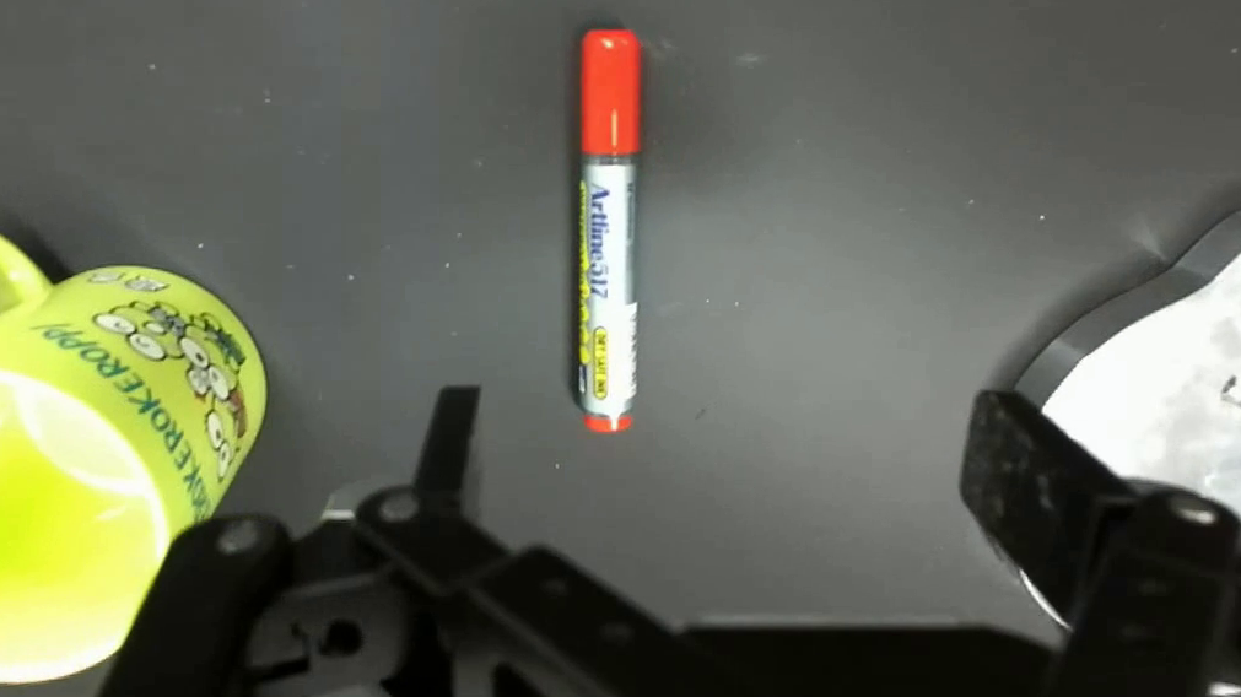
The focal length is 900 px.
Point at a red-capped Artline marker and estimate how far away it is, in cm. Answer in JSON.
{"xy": [609, 68], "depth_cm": 27.0}
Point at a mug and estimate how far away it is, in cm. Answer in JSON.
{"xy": [36, 442], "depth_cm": 30.4}
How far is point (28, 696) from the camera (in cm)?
34.7
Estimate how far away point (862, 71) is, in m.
0.291
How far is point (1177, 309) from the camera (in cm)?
30.2
